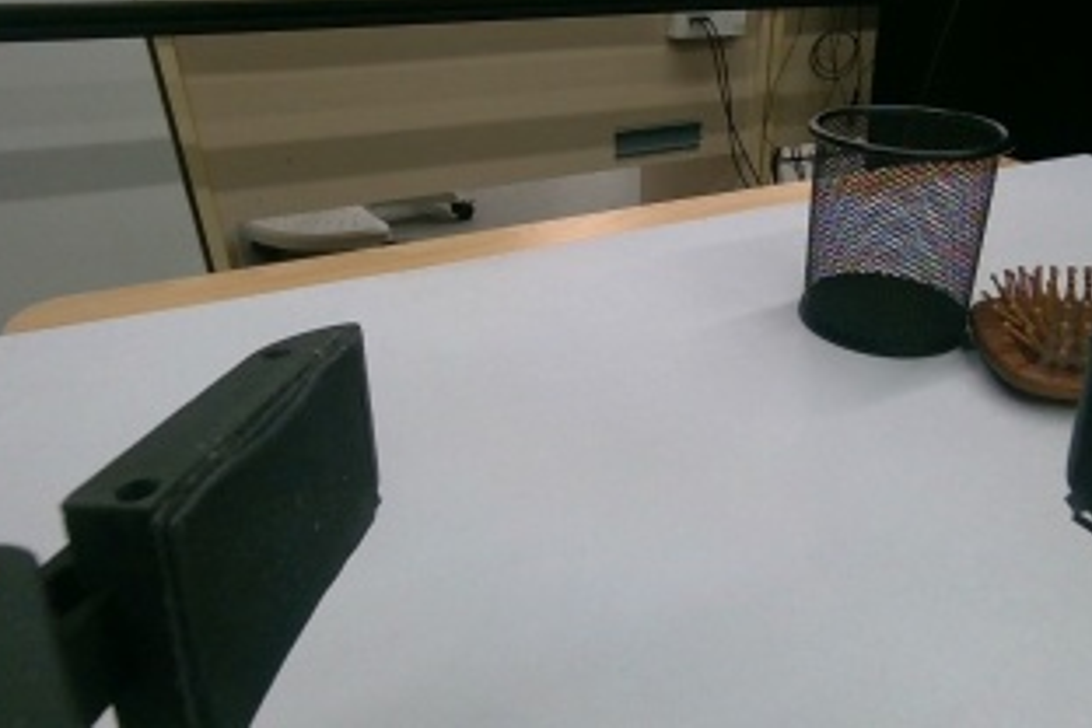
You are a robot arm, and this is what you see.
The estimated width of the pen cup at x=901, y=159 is 7.4 cm.
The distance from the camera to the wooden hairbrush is 33.3 cm.
